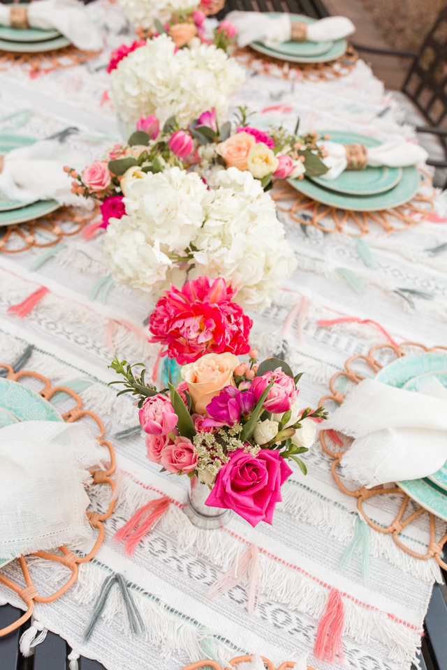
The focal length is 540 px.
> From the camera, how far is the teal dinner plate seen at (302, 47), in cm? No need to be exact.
146 cm
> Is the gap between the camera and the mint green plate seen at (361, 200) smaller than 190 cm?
yes
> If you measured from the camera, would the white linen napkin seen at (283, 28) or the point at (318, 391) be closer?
the point at (318, 391)
